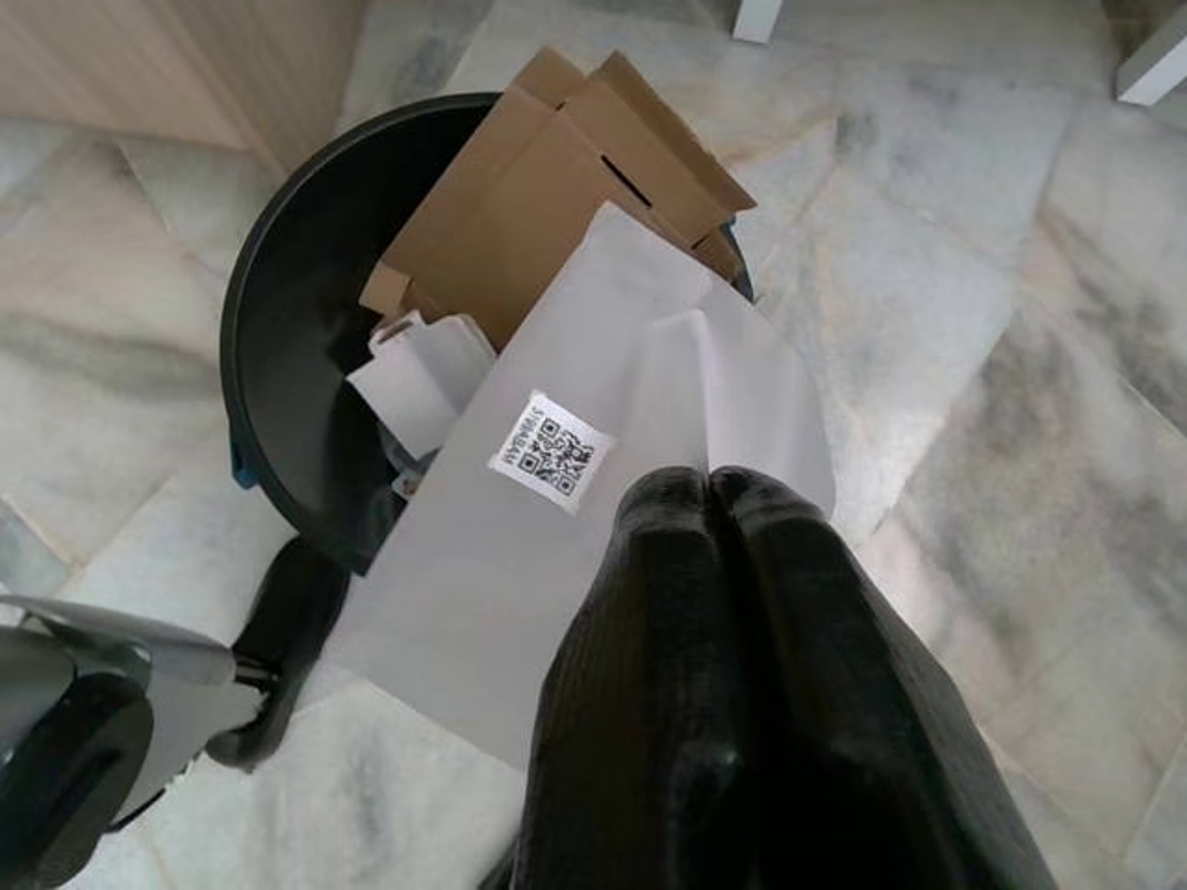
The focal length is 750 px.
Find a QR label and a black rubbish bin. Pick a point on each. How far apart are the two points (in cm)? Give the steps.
QR label: at (553, 453), depth ~ 13.4 cm
Black rubbish bin: at (293, 319), depth ~ 45.0 cm
Gap in the image plane ~ 18.6 cm
Depth gap = 45.0 - 13.4 = 31.6 cm
Distance = sqrt(gap in the image plane**2 + depth gap**2) = sqrt(18.6**2 + 31.6**2) = 36.7 cm
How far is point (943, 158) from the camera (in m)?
0.751
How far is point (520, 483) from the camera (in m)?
0.133
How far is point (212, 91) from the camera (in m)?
0.543
